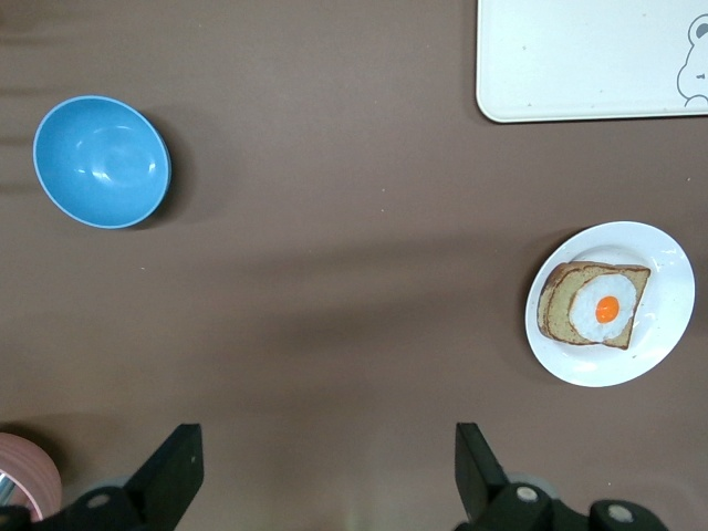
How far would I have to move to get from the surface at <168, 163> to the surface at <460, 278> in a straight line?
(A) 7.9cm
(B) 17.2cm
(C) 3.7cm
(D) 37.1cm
(D)
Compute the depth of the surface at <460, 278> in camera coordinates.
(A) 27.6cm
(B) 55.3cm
(B)
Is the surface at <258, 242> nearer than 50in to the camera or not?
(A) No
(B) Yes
(B)
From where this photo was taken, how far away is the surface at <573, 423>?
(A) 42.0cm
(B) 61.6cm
(B)
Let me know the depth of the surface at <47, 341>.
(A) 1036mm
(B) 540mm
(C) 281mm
(B)
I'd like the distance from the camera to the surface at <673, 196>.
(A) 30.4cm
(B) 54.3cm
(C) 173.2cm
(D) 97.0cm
(B)
